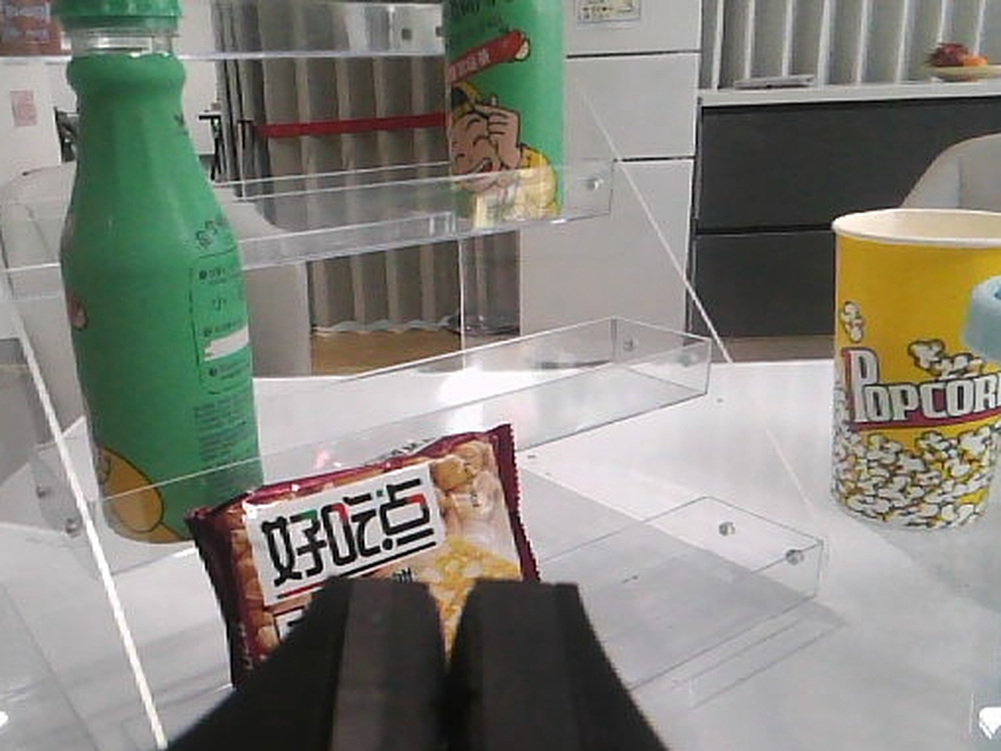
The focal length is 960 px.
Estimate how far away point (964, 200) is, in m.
1.601
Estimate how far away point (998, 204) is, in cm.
158.6
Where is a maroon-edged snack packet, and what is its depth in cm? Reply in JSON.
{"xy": [426, 513], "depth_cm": 38.6}
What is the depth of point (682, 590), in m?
0.533
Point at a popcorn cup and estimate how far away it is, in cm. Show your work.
Pixel: (921, 405)
Endpoints: (947, 209), (947, 525)
Size in pixels = 525 - 209 = 316 px
Physical size: about 19.5 cm
Distance from the camera = focal length * physical size / size in pixels = 960 * 19.5 / 316 = 59.2 cm
